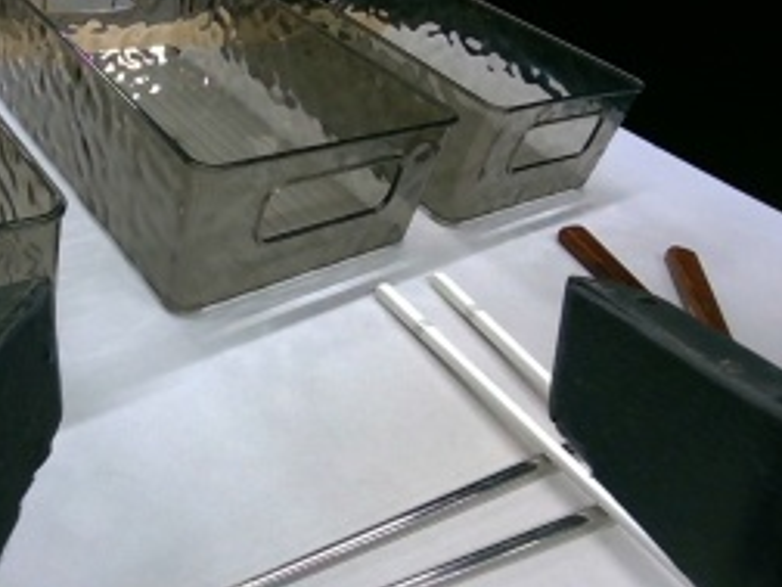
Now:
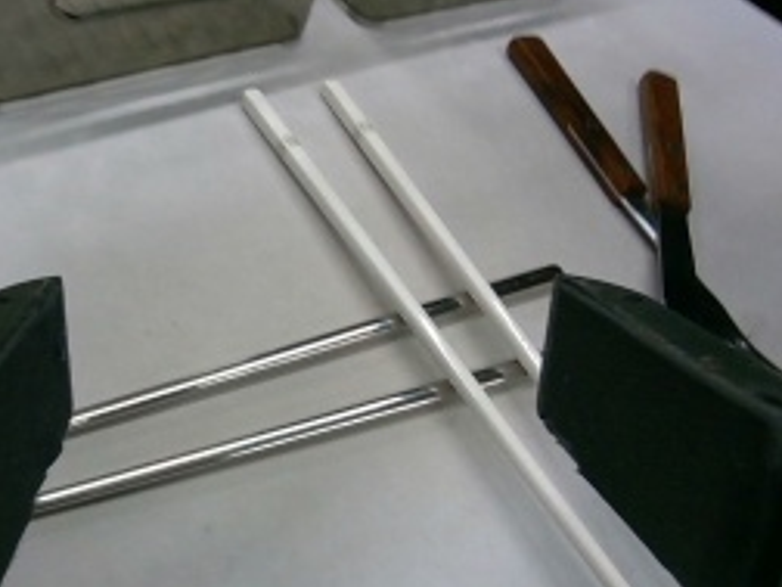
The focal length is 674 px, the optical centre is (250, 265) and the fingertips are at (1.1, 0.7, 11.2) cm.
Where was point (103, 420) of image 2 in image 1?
[346, 551]
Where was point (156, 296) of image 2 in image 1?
[358, 451]
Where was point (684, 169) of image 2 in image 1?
[723, 324]
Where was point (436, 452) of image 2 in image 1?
[601, 565]
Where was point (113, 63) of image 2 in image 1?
[281, 271]
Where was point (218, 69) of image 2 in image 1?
[351, 269]
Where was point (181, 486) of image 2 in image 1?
out of view
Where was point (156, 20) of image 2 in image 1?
[314, 237]
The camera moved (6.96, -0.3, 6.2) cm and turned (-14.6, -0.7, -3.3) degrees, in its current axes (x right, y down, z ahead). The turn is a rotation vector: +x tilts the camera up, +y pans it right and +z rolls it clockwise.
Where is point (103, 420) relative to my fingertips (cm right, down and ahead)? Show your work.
In image 1: (346, 551)
Lens distortion: small
Without the rotation = (346, 551) rotated by (14.6, 0.7, 3.3) degrees = (337, 370)
Shift in x = 337 − 103 = 234 px
Pixels from centre = 337 − 250 = 87 px
Depth = (focal length × move right − pixels from centre × move ahead) / shift = (674 × 6.96 − 87 × 6.2) / 234 = (4691.04 − 539.4) / 234 = 4151.64 / 234 = 17.7 cm
Right of the camera = (x − centre x) × depth / focal length = (103 − 250) × 17.7 / 674 = -3.9 cm
Down from the camera = (y − centre y) × depth / focal length = (420 − 265) × 17.7 / 674 = 4.1 cm
From the fingertips = (right, down, depth) − fingertips = (-3.9, 4.1, 17.7) − (1.1, 0.7, 11.2) = (-5.0, 3.4, 6.5) cm
Between the fingers? no
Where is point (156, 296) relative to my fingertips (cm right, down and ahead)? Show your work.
In image 1: (358, 451)
Lens distortion: small
Without the rotation = (358, 451) rotated by (14.6, 0.7, 3.3) degrees = (357, 281)
Shift in x = 357 − 156 = 201 px
Pixels from centre = 357 − 250 = 107 px
Depth = (focal length × move right − pixels from centre × move ahead) / shift = (674 × 6.96 − 107 × 6.2) / 201 = (4691.04 − 663.4) / 201 = 4027.64 / 201 = 20.0 cm
Right of the camera = (x − centre x) × depth / focal length = (156 − 250) × 20.0 / 674 = -2.8 cm
Down from the camera = (y − centre y) × depth / focal length = (296 − 265) × 20.0 / 674 = 0.9 cm
From the fingertips = (right, down, depth) − fingertips = (-2.8, 0.9, 20.0) − (1.1, 0.7, 11.2) = (-3.9, 0.2, 8.8) cm
Between the fingers? no
